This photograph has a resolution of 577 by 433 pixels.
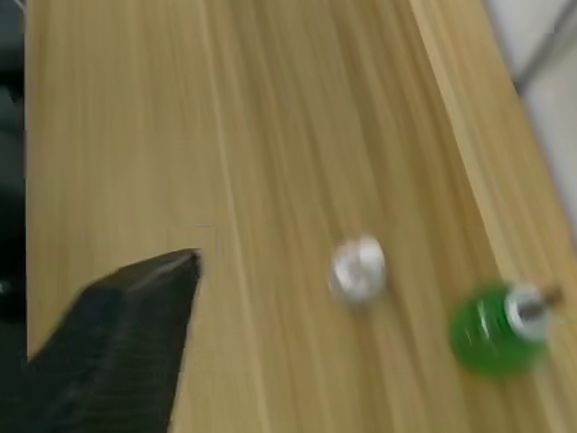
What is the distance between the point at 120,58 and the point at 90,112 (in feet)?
0.12

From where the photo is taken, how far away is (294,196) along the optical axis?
290mm

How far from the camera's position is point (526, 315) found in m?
0.27

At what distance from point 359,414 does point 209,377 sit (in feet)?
0.21

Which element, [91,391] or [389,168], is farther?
[389,168]

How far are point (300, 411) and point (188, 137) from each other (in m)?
0.14

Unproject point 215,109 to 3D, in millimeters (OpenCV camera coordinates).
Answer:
(-36, -53, 304)

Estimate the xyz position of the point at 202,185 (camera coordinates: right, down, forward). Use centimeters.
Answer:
(-4.0, -1.4, 28.6)

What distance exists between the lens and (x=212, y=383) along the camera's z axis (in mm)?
250

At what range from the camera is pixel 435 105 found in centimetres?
32.5

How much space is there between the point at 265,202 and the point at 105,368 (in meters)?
0.22

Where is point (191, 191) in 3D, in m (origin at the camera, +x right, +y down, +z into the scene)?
(-0.044, -0.011, 0.284)

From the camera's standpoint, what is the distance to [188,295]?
0.10 m

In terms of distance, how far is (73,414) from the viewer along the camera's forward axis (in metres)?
0.06

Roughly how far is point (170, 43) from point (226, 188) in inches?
3.50

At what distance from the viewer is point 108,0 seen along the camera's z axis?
324mm

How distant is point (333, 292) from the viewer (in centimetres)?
27.2

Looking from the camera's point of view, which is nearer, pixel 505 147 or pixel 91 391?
pixel 91 391

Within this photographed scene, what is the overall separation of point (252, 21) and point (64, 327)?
28.0 cm

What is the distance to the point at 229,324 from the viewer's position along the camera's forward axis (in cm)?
26.1

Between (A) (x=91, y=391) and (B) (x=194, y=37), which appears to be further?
(B) (x=194, y=37)
